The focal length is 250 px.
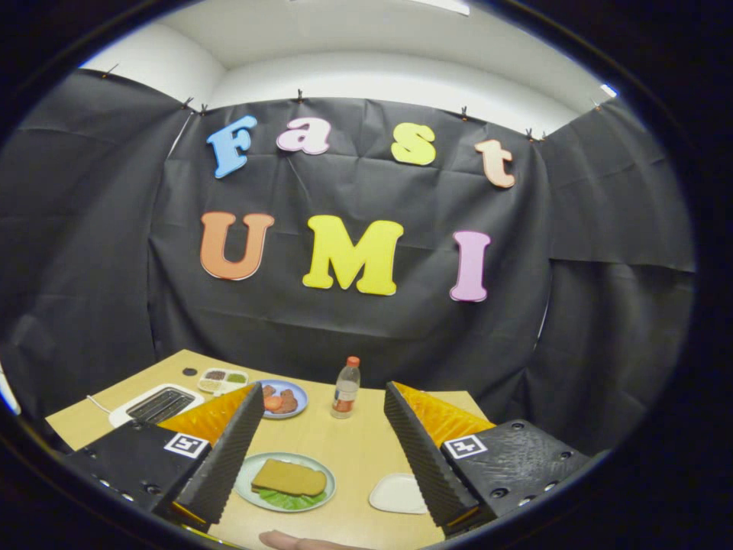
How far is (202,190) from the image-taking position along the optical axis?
884mm

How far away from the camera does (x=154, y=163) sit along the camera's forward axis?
2.478ft

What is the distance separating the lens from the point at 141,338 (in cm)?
74.2

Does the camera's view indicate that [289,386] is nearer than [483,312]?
Yes

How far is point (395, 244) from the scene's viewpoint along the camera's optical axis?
36.94 inches

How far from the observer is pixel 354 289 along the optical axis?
0.932 m

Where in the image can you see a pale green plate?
[250, 464]

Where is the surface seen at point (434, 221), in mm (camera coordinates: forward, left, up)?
(946, -277, 246)

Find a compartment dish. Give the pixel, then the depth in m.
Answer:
(222, 379), 0.639 m

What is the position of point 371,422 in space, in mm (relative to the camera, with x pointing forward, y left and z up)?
(598, -33, -490)

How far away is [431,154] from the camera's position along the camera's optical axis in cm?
94.2

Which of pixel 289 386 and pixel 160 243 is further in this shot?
pixel 160 243

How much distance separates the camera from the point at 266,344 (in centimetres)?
89.5

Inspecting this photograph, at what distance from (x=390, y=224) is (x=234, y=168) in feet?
2.457

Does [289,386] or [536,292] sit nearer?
[289,386]

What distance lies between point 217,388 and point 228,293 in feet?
1.496

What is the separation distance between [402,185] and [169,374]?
1.210m

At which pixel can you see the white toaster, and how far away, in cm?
(158, 405), 26.5 cm

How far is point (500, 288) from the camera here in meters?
0.945

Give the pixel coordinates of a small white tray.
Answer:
[396,493]

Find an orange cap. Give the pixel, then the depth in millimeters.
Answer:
(353, 362), 586 millimeters

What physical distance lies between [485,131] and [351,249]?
3.417ft
